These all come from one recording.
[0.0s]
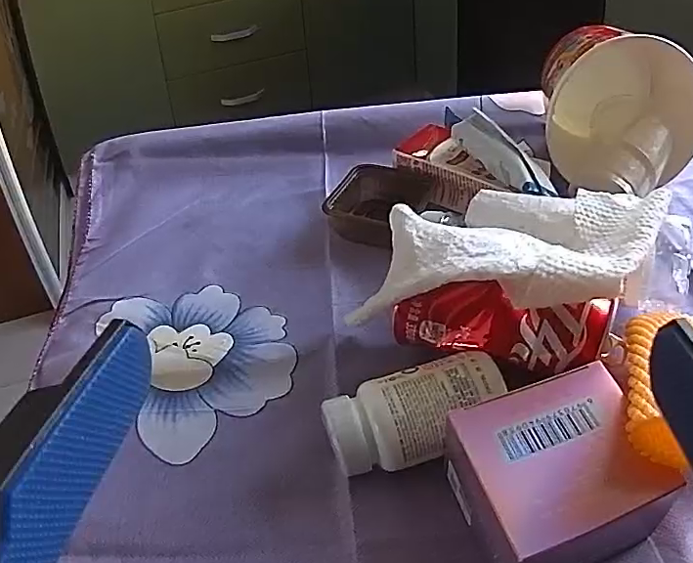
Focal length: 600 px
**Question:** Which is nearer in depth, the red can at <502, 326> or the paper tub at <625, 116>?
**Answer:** Of the red can at <502, 326> and the paper tub at <625, 116>, the one in front from the camera's view is the red can.

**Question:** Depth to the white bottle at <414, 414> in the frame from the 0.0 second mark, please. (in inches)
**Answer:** Seen from the camera, the white bottle at <414, 414> in the frame from the 0.0 second mark lies at a depth of 10.6 in.

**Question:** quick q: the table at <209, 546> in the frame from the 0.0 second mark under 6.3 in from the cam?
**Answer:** No.

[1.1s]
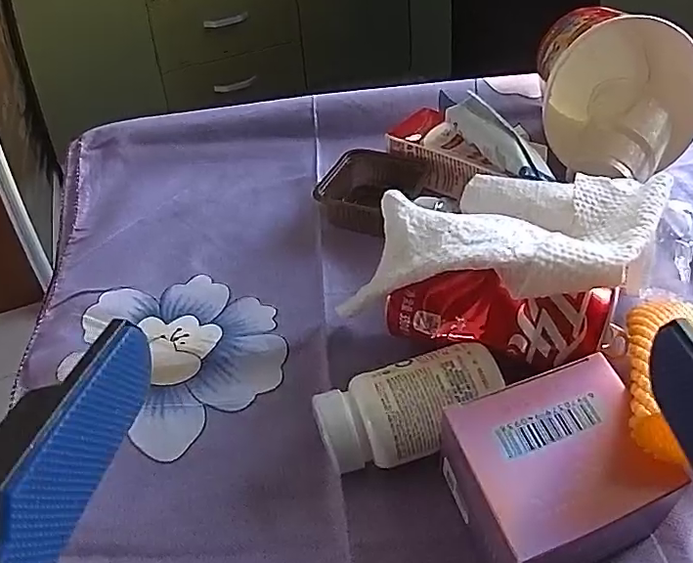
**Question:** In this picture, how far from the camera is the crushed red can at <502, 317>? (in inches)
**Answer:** The depth at the crushed red can at <502, 317> is 10.7 in.

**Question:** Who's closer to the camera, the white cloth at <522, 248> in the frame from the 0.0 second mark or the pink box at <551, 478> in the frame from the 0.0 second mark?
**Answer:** Out of the white cloth at <522, 248> in the frame from the 0.0 second mark and the pink box at <551, 478> in the frame from the 0.0 second mark, closest to the camera is the pink box.

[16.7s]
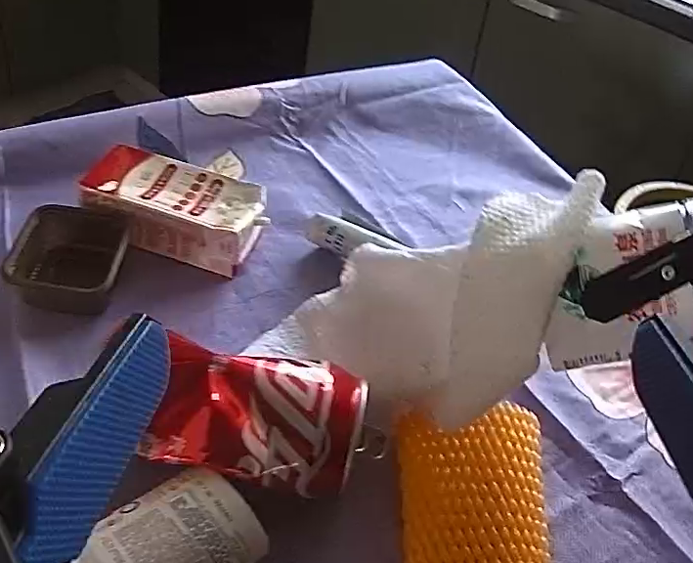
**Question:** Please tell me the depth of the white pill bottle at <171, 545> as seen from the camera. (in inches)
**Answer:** The camera sees the white pill bottle at <171, 545> at a depth of 7.9 in.

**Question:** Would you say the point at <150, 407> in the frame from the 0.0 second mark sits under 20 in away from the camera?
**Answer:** Yes.

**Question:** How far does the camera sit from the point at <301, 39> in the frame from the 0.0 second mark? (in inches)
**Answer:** The depth of the point at <301, 39> in the frame from the 0.0 second mark is 70.9 in.

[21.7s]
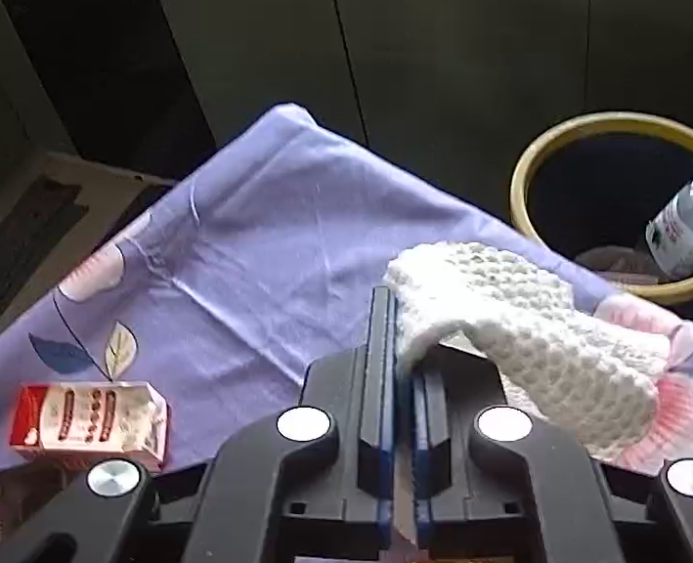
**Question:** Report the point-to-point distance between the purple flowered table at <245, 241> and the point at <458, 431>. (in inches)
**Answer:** Measured in 3D, the distance from the purple flowered table at <245, 241> to the point at <458, 431> is 16.4 in.

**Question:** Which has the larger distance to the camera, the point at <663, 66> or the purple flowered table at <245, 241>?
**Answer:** Of the point at <663, 66> and the purple flowered table at <245, 241>, the camera is farther from the point at <663, 66>.

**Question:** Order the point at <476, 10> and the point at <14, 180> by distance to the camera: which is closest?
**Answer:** Of the point at <476, 10> and the point at <14, 180>, the camera is closer to the point at <476, 10>.

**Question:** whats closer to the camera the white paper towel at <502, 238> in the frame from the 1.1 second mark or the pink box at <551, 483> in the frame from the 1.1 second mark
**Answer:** Of the white paper towel at <502, 238> in the frame from the 1.1 second mark and the pink box at <551, 483> in the frame from the 1.1 second mark, the camera is closer to the pink box.

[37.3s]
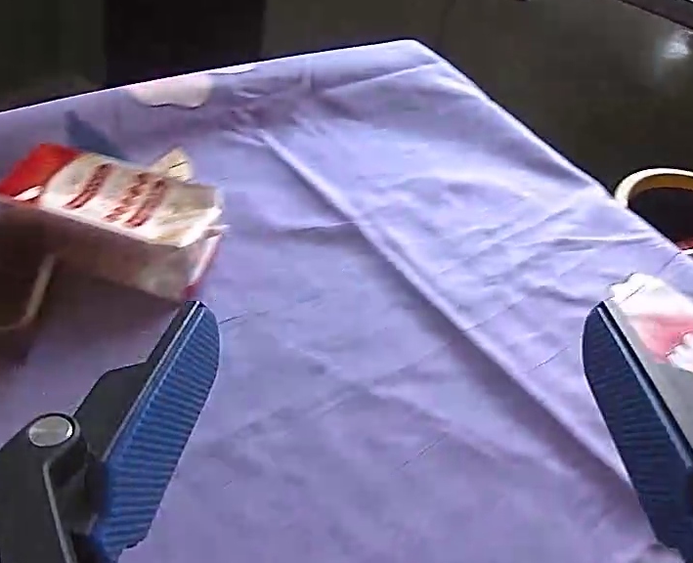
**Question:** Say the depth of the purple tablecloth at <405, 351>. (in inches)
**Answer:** Seen from the camera, the purple tablecloth at <405, 351> lies at a depth of 11.0 in.

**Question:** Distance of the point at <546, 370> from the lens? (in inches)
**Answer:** Along the camera's viewing axis, the point at <546, 370> is 10.9 in out.

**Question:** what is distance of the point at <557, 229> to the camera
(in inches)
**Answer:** Judging by eye, the point at <557, 229> is 14.3 in from the camera.

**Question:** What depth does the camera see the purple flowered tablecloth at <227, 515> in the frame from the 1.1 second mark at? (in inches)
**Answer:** Measured from the camera, the purple flowered tablecloth at <227, 515> in the frame from the 1.1 second mark is 10.6 in away.

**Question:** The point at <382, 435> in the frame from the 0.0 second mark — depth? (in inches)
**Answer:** Relative to the camera, the point at <382, 435> in the frame from the 0.0 second mark sits at a depth of 10.5 in.

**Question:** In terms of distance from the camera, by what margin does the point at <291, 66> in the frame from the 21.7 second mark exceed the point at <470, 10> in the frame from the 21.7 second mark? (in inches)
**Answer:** The distance from the camera to the point at <291, 66> in the frame from the 21.7 second mark exceeds that to the point at <470, 10> in the frame from the 21.7 second mark by 9.8 in.

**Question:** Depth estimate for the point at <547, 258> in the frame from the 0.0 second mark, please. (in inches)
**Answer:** The point at <547, 258> in the frame from the 0.0 second mark appears at a camera distance of 10.5 in.

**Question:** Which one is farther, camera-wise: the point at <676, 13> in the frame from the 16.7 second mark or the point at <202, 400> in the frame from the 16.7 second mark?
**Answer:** Of the point at <676, 13> in the frame from the 16.7 second mark and the point at <202, 400> in the frame from the 16.7 second mark, the camera is farther from the point at <676, 13> in the frame from the 16.7 second mark.

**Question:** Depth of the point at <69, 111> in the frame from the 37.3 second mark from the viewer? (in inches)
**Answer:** The depth of the point at <69, 111> in the frame from the 37.3 second mark is 13.7 in.

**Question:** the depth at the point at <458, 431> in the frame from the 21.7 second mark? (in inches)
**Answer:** The point at <458, 431> in the frame from the 21.7 second mark sits 3.6 in from the camera.

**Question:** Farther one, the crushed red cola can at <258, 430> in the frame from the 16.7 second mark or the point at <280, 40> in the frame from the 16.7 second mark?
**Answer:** From the camera's viewpoint, the farther of the crushed red cola can at <258, 430> in the frame from the 16.7 second mark and the point at <280, 40> in the frame from the 16.7 second mark is the point at <280, 40> in the frame from the 16.7 second mark.

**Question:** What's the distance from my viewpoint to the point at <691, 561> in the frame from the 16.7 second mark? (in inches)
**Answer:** From the lens, the point at <691, 561> in the frame from the 16.7 second mark is about 9.6 in away.

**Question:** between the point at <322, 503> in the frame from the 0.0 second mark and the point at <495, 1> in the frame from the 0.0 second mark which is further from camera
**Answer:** Between the point at <322, 503> in the frame from the 0.0 second mark and the point at <495, 1> in the frame from the 0.0 second mark, the more distant from the lens is the point at <495, 1> in the frame from the 0.0 second mark.

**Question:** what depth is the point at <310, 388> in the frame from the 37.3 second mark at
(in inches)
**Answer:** The point at <310, 388> in the frame from the 37.3 second mark appears at a camera distance of 10.2 in.

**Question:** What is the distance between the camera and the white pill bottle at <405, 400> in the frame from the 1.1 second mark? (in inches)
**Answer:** From the lens, the white pill bottle at <405, 400> in the frame from the 1.1 second mark is about 10.2 in away.

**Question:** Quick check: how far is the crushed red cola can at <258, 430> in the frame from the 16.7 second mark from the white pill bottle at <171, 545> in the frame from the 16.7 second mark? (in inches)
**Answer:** The white pill bottle at <171, 545> in the frame from the 16.7 second mark lies at a distance from the crushed red cola can at <258, 430> in the frame from the 16.7 second mark of about 2.2 in.

